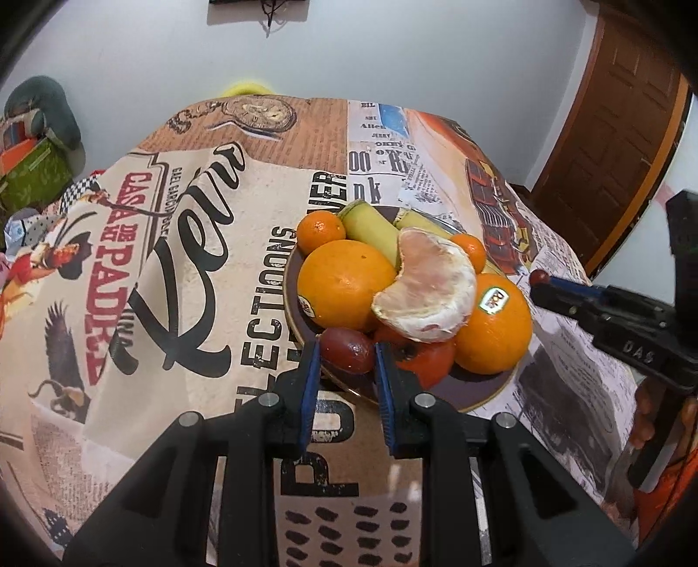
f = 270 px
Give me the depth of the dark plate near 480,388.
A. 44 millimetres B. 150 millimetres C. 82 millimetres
B
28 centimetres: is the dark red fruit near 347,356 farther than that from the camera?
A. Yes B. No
B
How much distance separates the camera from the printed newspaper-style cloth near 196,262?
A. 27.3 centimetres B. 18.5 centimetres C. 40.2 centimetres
B
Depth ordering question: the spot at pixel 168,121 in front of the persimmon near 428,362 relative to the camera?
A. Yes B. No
B
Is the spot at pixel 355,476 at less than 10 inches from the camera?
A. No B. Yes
B
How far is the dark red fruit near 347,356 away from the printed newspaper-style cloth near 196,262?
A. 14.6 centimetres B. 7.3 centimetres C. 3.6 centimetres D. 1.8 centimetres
A
